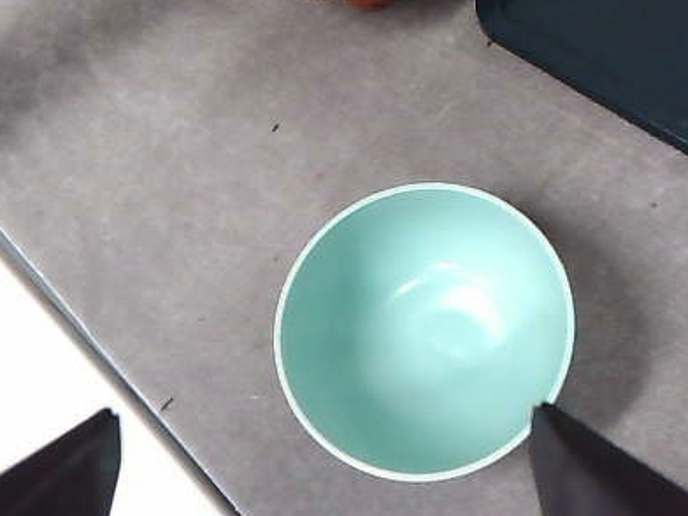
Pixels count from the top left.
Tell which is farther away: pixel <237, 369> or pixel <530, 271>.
pixel <237, 369>
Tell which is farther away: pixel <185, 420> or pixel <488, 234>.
pixel <185, 420>
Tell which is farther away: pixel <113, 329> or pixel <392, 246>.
pixel <113, 329>
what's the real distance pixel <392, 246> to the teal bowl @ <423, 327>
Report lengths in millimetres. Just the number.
40
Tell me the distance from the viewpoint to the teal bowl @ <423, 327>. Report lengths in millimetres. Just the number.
365
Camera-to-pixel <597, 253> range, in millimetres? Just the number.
354
